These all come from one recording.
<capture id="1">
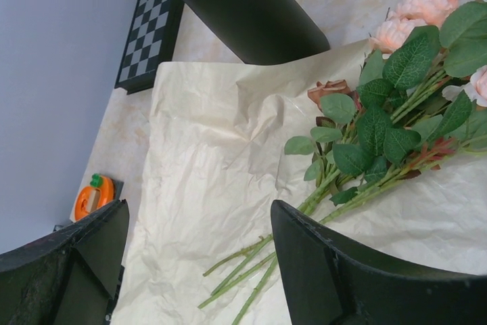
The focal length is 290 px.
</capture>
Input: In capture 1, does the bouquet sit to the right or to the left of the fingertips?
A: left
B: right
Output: B
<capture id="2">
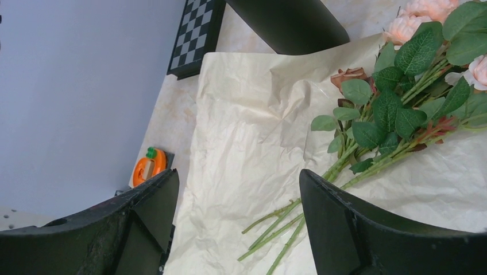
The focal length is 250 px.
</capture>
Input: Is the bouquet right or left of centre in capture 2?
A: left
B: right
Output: B
